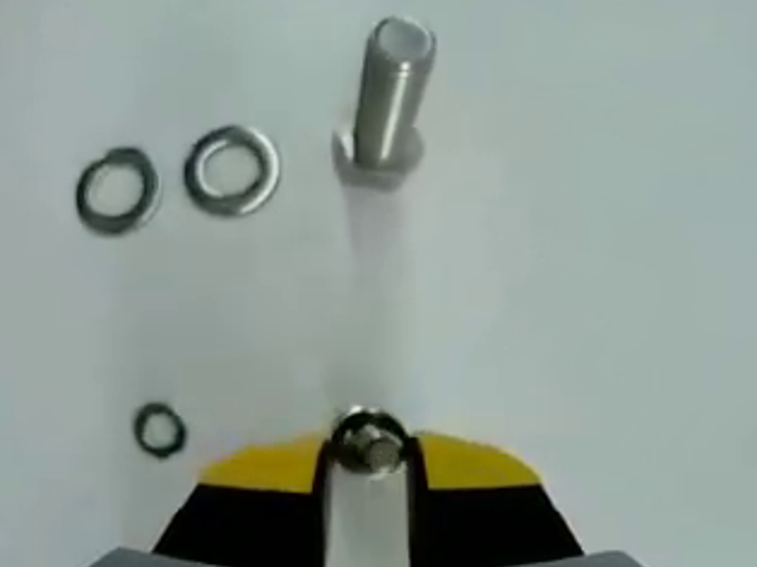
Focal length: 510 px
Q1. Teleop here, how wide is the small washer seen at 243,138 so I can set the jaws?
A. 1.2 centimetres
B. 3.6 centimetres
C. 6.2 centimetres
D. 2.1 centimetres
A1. B

